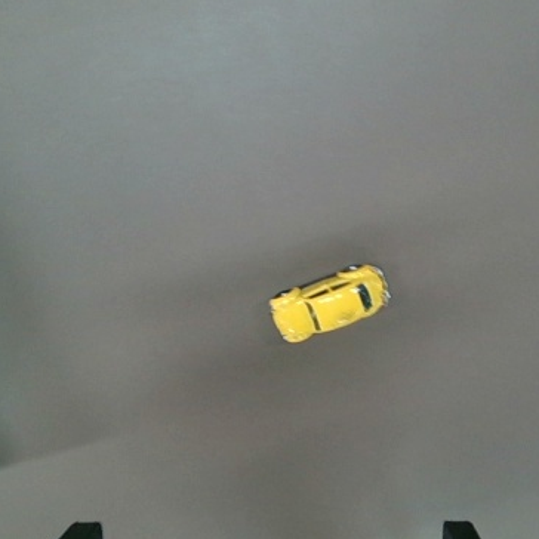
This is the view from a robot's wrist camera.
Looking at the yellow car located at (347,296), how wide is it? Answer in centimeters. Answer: 4.7 centimeters
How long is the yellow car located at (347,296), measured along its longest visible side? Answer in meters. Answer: 0.106 meters
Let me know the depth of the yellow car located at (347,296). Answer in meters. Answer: 0.509 meters
